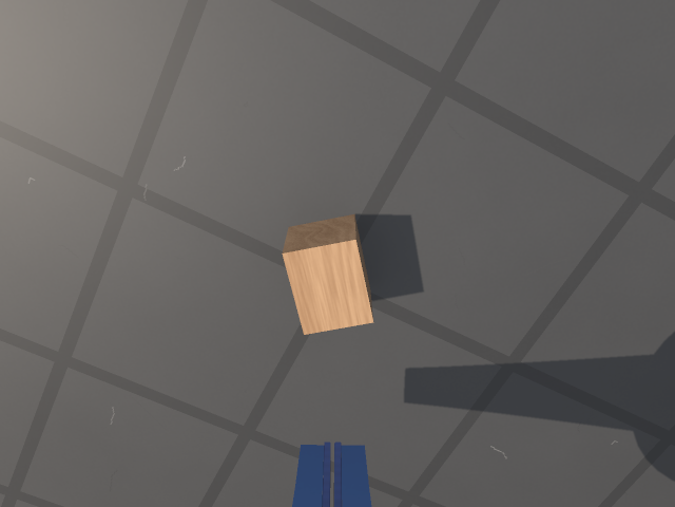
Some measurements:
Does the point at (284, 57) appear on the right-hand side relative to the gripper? no
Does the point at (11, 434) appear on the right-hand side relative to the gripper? no
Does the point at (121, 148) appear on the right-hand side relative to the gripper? no
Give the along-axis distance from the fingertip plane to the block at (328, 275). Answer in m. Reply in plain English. Counting only the direction the gripper points, the block at (328, 275) is ahead of the jaw tips by 0.014 m.
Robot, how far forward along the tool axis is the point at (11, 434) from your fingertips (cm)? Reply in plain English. The along-axis distance from the fingertips to the point at (11, 434) works out to 3.4 cm.
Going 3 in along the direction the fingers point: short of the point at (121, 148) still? no
